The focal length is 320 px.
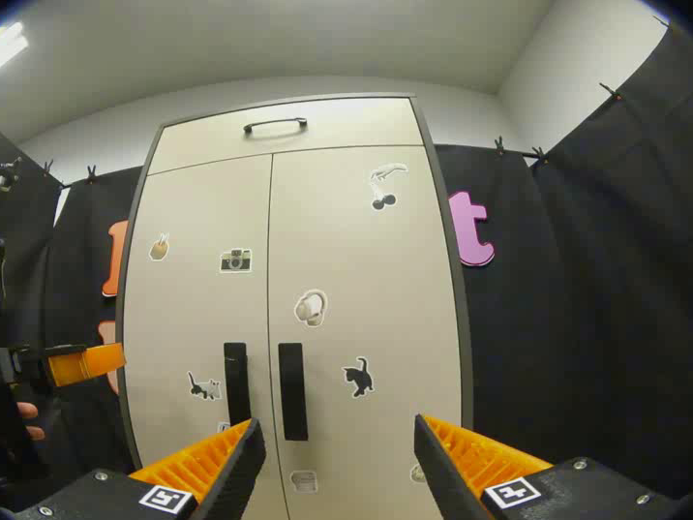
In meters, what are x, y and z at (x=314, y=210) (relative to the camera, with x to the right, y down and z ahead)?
(-0.047, -0.083, 0.448)

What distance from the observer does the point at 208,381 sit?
36.9 centimetres

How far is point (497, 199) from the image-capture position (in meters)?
0.964

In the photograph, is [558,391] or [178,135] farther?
[558,391]

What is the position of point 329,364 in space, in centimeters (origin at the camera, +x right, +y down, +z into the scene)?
(-2.1, 15.2, 37.7)

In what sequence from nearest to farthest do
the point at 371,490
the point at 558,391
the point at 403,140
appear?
the point at 371,490, the point at 403,140, the point at 558,391

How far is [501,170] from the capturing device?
1.010 m

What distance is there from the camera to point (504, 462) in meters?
0.080

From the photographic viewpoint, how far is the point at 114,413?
61.8 centimetres

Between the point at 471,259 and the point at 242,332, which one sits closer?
the point at 242,332

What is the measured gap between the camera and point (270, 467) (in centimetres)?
33.3

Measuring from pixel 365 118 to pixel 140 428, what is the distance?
72.0 centimetres

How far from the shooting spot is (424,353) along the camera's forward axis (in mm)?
376

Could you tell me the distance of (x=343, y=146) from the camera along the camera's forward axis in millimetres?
492

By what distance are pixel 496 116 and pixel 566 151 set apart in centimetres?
138.1

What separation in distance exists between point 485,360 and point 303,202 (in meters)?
0.706

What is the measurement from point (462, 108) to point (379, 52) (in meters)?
0.749
